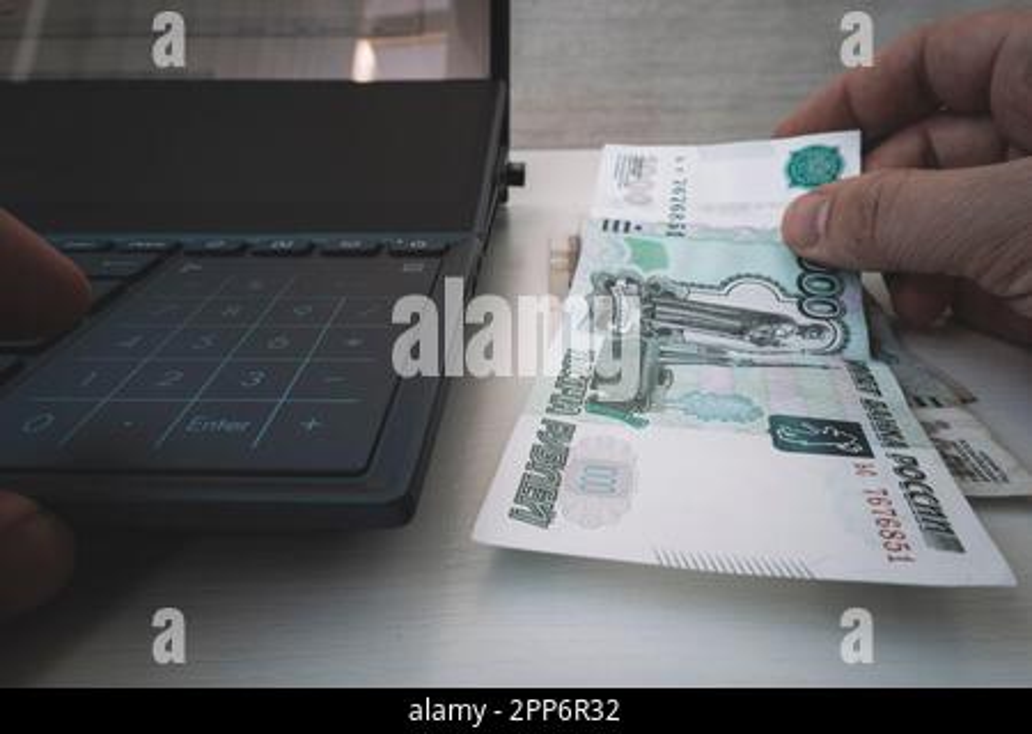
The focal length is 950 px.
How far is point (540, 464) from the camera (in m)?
0.161
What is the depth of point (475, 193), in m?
0.209
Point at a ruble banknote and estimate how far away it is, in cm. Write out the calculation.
Position in the image: (728, 395)
Edges: (595, 207), (865, 579)
Size in pixels = √((865 − 595)² + (579 − 207)²) = 460 px
Real size ≈ 8.5 cm
Depth = focal length × real size ÷ size in pixels = 950 × 8.5 ÷ 460 = 17.6 cm
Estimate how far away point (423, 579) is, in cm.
14.0
